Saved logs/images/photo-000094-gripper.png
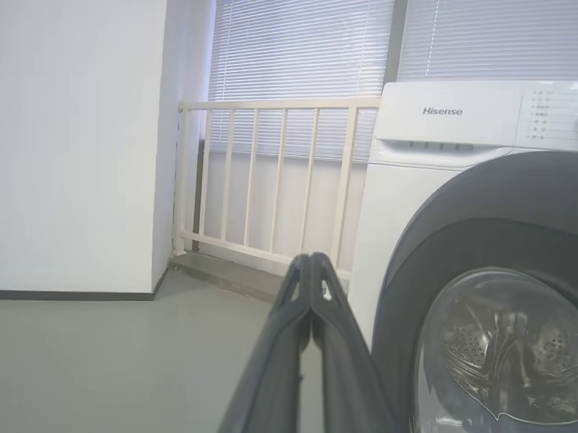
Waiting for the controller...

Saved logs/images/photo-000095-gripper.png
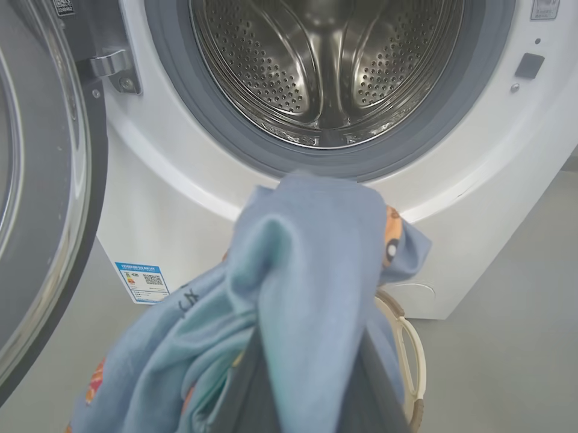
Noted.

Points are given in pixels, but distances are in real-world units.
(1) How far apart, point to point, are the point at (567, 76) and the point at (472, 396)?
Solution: 0.46 metres
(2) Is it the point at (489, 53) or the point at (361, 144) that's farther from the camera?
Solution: the point at (361, 144)
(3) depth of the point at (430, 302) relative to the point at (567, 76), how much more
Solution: 0.24 metres
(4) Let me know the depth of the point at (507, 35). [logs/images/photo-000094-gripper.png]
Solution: 1.02 metres
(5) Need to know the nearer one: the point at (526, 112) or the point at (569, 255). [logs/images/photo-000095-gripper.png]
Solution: the point at (526, 112)
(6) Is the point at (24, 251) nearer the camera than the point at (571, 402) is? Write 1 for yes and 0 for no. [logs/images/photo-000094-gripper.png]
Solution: 0
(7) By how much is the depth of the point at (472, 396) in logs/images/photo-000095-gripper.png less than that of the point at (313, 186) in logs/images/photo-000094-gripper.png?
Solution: 0.87 metres
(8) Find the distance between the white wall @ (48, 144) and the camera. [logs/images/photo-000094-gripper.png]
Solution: 1.22 metres
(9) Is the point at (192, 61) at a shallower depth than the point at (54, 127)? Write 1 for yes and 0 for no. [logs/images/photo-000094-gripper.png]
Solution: 0
